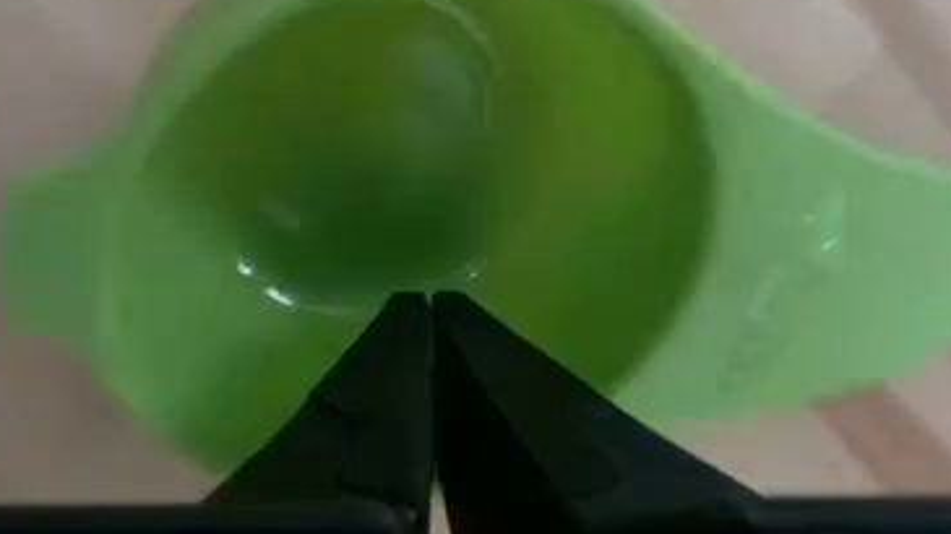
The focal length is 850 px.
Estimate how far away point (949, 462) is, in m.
0.134
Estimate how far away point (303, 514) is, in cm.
3.5
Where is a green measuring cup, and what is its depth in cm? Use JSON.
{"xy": [418, 157], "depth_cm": 12.0}
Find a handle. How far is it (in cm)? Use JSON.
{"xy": [887, 233], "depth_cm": 12.7}
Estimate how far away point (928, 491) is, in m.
0.138
